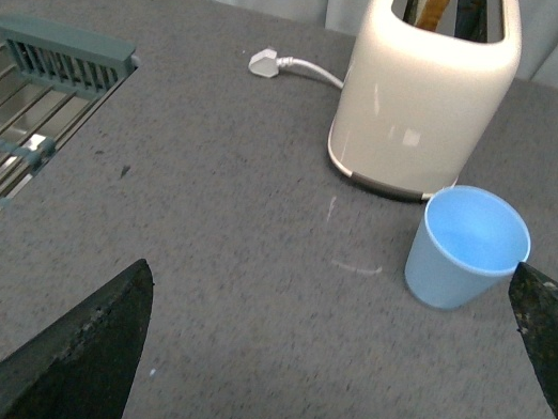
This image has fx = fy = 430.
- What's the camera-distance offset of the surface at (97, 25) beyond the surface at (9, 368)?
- 52.6 centimeters
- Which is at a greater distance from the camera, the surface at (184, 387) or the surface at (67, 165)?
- the surface at (67, 165)
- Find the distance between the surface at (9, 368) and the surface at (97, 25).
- 63.4 centimeters
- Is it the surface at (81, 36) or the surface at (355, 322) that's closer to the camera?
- the surface at (355, 322)
